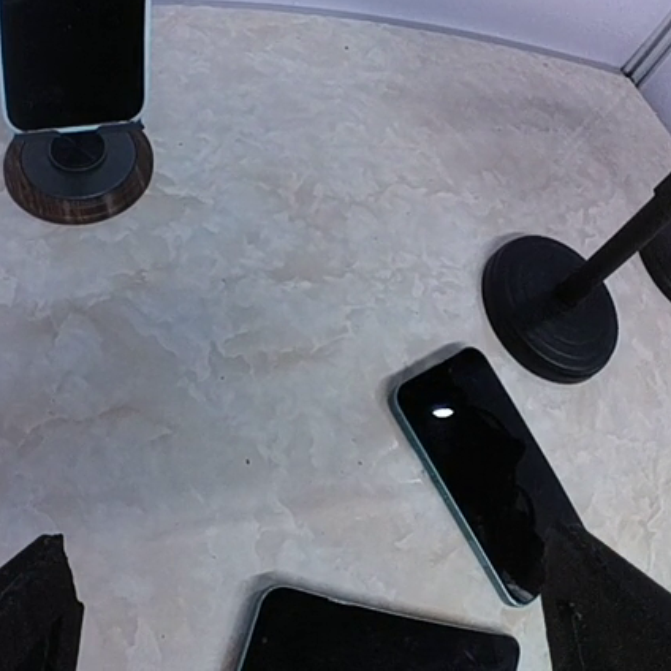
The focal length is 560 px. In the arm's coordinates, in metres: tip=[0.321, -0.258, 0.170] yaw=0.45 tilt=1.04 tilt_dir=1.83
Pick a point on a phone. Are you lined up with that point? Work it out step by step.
Phone: pixel (496, 480)
Spot straight below the gripper: (199, 588)
Gap right in the image ≈ 0.160 m
Gap up in the image ≈ 0.055 m
Image right, in the arm's axes = (cos(yaw), sin(yaw)) = (cos(0.45), sin(0.45)) = (0.900, 0.435)
Image up, in the arm's axes = (-sin(yaw), cos(yaw)) = (-0.435, 0.900)
Move = gap right × image right + gap up × image up = 0.160 × (0.900, 0.435) + 0.055 × (-0.435, 0.900) = (0.120, 0.119) m
Target = tip + move = (0.321, -0.258) + (0.120, 0.119) = (0.441, -0.139) m
Length of the move = √(0.120² + 0.119²) = 0.169 m
Lined up (within 0.02 m)? 0.169 ≥ 0.02, so no
